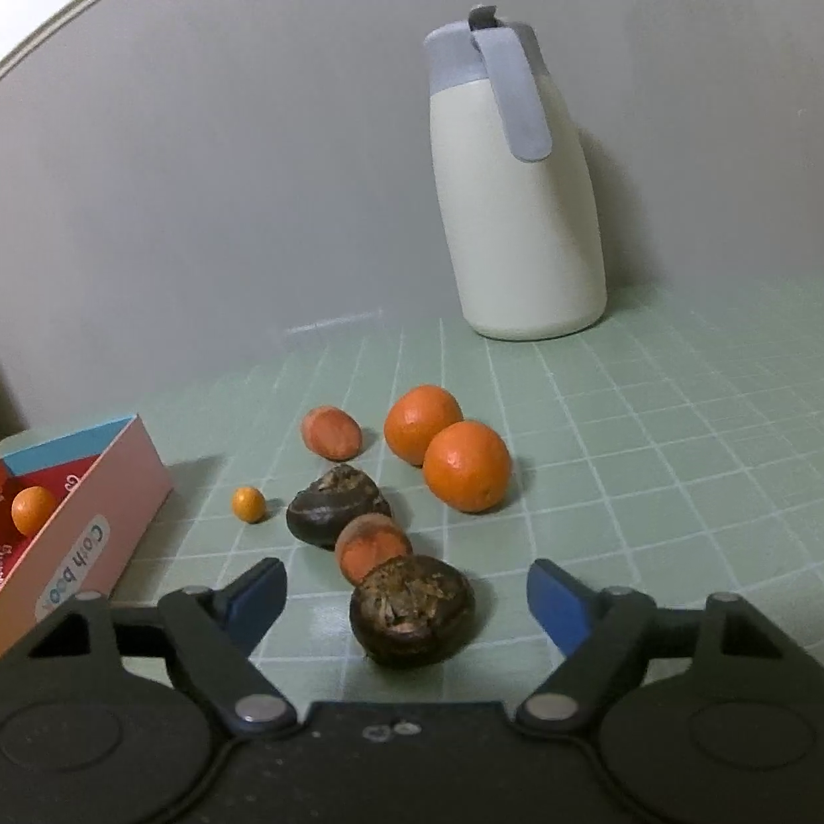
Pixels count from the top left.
What does the dark fruit at pixel (414,605) measure across?
a: 1.7 inches
b: 0.9 inches
c: 3.0 inches
d: 5.4 inches
a
Which has the lower depth value, the brown fruit at pixel (370,539) or the dark fruit at pixel (414,605)?
a: the brown fruit
b: the dark fruit
b
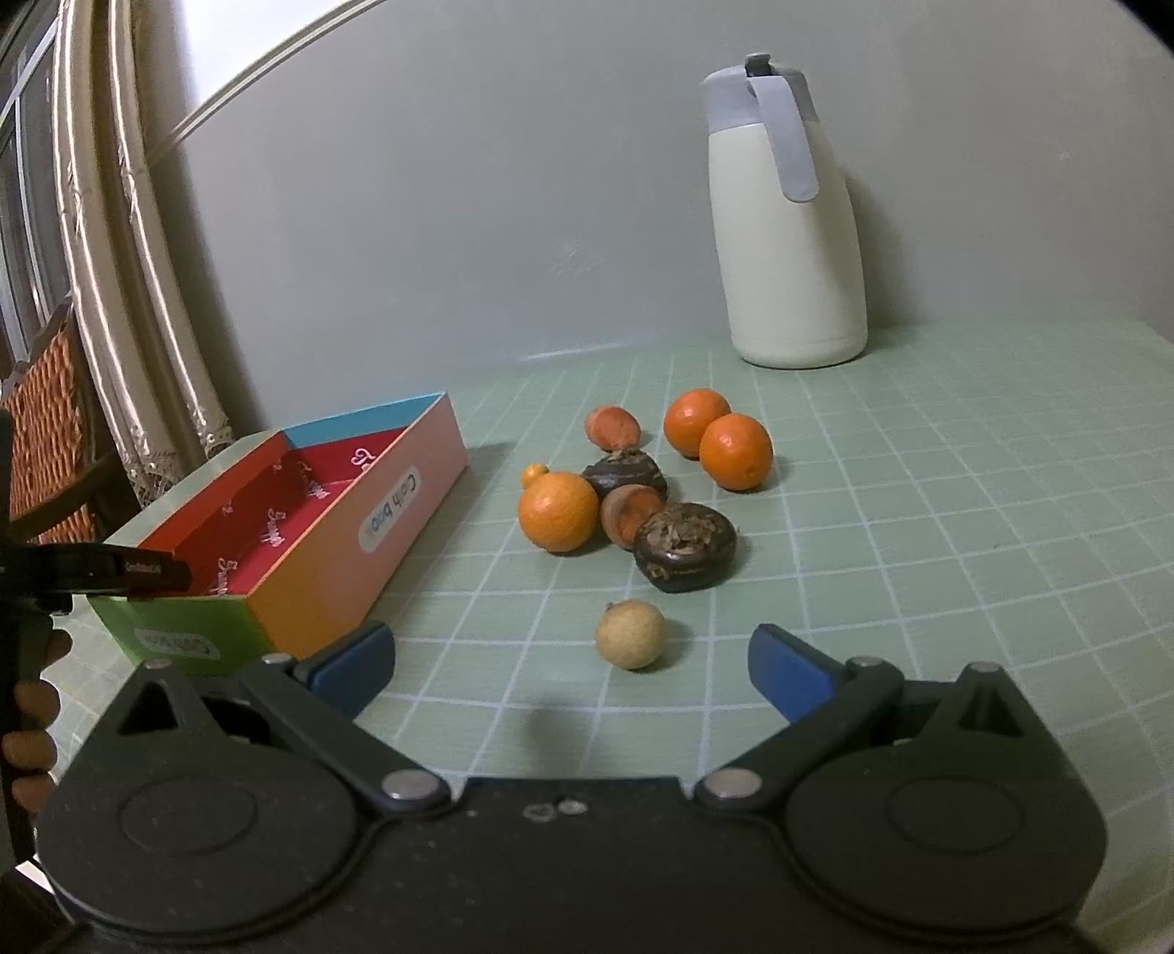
What does the small orange fruit at pixel (735,445) measure across?
a: 1.5 inches
b: 0.9 inches
a
Which has the lower depth value, the tall cream jug or the box?
a: the tall cream jug
b: the box
a
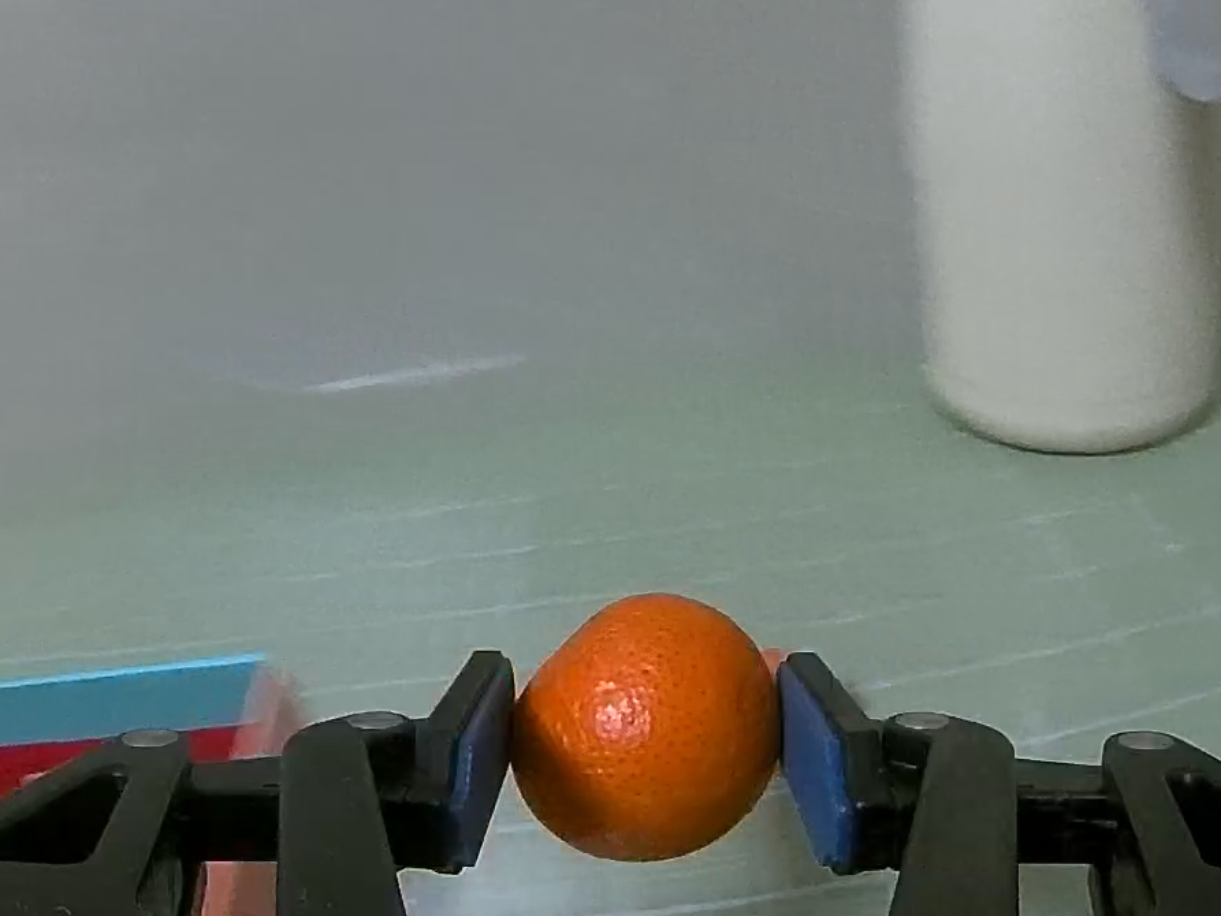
What does the small orange ball at pixel (644,736) measure across?
a: 0.3 inches
b: 0.5 inches
c: 0.9 inches
d: 1.5 inches
d
Which has the lower depth value, the white jug or the small orange ball at pixel (644,736)?
a: the small orange ball
b: the white jug
a
